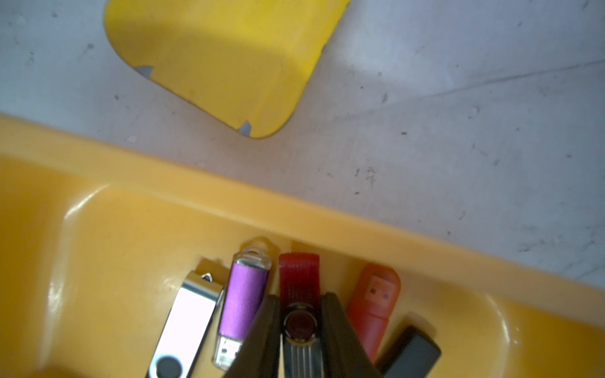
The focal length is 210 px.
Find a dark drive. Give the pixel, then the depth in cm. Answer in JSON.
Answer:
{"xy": [412, 353], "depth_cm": 9.7}

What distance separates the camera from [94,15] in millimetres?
96

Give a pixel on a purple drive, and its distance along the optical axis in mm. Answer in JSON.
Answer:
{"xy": [245, 298], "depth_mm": 95}

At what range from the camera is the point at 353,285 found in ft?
0.34

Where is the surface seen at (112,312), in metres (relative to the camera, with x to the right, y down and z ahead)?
(-0.093, 0.059, 0.105)

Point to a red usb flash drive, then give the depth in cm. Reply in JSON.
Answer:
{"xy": [298, 274], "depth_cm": 8.5}

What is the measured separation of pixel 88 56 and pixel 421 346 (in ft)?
0.65

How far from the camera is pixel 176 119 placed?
0.10 metres

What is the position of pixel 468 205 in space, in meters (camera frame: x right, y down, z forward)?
(0.080, 0.009, 0.101)

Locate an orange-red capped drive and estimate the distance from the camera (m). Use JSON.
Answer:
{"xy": [377, 298], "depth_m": 0.095}

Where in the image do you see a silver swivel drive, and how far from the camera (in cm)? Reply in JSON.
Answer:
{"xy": [189, 321], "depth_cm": 9.8}

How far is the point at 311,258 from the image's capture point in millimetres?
86

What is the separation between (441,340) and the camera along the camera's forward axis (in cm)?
10.5

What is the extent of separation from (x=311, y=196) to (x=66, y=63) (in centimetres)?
12.8

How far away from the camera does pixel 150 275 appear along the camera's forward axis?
104 millimetres

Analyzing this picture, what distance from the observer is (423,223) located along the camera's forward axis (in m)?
0.10

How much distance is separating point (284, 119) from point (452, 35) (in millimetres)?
84

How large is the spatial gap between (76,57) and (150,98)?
3.9 centimetres

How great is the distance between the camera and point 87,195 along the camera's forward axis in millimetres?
100
